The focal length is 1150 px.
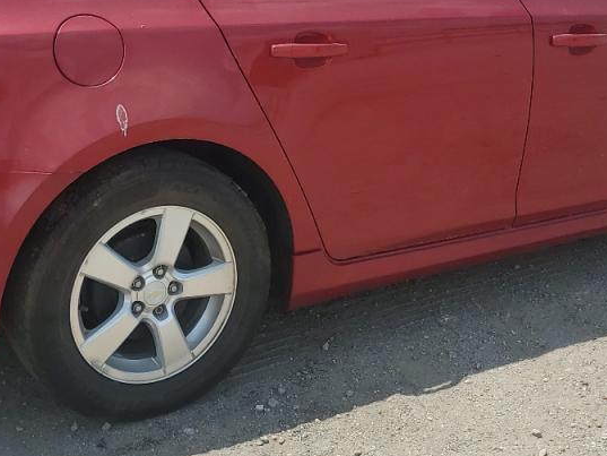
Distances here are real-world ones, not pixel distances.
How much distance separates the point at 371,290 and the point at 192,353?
3.22 ft

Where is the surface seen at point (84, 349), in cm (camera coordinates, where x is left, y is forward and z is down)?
(58, 306, 32)

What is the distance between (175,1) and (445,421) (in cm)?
140

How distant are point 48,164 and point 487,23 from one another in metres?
1.47

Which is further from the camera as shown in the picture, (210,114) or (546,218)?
(546,218)

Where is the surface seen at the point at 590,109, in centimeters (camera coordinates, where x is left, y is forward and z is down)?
(-96, 384, -40)

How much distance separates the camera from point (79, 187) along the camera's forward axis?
2.93 m

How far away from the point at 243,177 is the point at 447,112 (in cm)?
69

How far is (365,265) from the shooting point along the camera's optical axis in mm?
3535

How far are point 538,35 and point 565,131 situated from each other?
36 centimetres

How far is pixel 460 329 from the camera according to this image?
3.86m

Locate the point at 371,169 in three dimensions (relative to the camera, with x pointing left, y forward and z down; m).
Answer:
(-0.20, 3.41, -0.18)

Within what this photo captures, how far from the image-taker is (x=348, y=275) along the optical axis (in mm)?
3505

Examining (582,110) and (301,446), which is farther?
(582,110)

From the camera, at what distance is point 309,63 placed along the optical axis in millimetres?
3191

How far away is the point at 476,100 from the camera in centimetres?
355

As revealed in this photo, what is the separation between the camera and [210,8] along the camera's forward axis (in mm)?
3046

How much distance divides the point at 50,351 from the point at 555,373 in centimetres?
156

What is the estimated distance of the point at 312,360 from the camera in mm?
3628

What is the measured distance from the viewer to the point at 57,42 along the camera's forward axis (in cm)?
281

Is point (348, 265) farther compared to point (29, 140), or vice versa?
point (348, 265)
